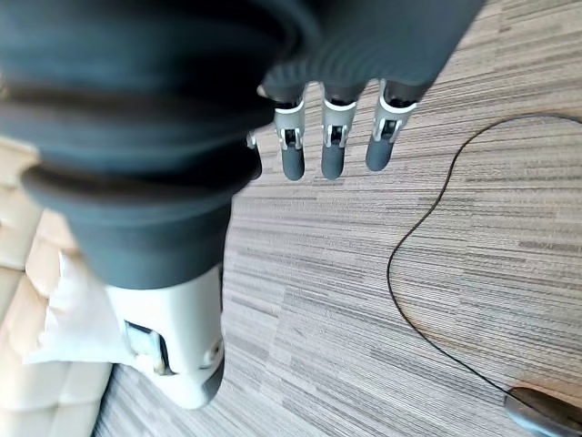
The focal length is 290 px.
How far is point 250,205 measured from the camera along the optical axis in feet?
3.43

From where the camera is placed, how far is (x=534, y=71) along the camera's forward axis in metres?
0.58

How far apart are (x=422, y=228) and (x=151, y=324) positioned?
0.69 m

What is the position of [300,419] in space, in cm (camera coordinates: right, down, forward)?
(5.7, 47.3, 73.1)

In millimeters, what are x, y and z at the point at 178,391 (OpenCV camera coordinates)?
(-31, 50, 91)

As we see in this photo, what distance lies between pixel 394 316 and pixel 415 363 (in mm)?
100

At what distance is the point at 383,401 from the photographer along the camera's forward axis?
0.62 meters

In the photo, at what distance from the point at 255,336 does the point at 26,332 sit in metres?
0.91

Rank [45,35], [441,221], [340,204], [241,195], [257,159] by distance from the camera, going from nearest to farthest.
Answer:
1. [45,35]
2. [257,159]
3. [441,221]
4. [340,204]
5. [241,195]

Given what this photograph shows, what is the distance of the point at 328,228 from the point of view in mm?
813

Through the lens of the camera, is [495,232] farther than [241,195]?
No

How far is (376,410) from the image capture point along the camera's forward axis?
62.8 centimetres

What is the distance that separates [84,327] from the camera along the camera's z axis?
106.0 centimetres

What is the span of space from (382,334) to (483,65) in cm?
64.9

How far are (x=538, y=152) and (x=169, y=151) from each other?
73.4 cm

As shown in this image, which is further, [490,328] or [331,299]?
[331,299]

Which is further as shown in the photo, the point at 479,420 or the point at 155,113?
the point at 479,420

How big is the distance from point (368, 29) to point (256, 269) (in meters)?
0.90

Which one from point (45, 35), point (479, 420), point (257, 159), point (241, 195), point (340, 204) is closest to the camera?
point (45, 35)

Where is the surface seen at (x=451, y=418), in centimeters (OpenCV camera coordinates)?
(32.7, 35.0, 54.1)

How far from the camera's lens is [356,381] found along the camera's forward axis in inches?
26.36

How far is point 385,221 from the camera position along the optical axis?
2.344 ft

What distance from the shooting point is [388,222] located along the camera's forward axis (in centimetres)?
70.9
